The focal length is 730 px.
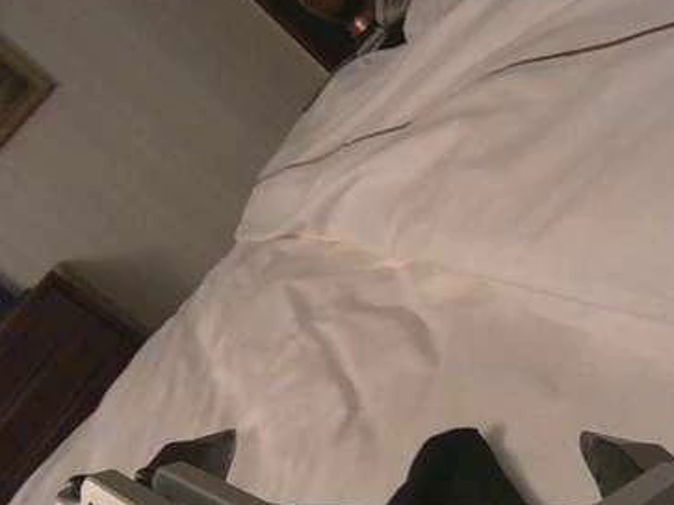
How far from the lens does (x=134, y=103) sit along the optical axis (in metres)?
3.46

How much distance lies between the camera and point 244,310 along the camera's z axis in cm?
103.3

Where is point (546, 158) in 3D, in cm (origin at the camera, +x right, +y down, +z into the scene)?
(13.8, -6.2, 47.4)

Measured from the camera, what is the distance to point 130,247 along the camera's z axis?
3486mm

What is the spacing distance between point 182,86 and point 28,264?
3.568 ft

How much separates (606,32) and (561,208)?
0.15 m

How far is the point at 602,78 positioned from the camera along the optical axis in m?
0.47

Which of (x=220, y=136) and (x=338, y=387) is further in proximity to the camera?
(x=220, y=136)

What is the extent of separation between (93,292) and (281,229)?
2.39m

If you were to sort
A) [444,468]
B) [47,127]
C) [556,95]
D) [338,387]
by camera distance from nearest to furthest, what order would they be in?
[444,468] < [556,95] < [338,387] < [47,127]

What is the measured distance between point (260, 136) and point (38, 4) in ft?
3.72

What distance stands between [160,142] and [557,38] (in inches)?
123.34

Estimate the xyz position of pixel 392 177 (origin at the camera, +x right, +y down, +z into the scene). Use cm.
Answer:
(5.6, -7.4, 72.4)

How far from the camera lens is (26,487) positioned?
4.873 ft

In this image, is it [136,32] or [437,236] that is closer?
[437,236]

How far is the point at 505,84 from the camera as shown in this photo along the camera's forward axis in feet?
1.88

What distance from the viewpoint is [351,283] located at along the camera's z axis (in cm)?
86.6

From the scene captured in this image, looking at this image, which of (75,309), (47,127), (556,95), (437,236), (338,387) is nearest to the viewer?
(556,95)

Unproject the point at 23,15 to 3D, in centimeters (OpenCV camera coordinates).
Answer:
(-138.2, -104.5, 330.9)

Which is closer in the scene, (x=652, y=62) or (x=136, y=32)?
(x=652, y=62)

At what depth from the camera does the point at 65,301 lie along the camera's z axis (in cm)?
294.6

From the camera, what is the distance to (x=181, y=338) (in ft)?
4.45

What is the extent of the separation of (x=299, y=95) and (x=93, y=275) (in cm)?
132.4
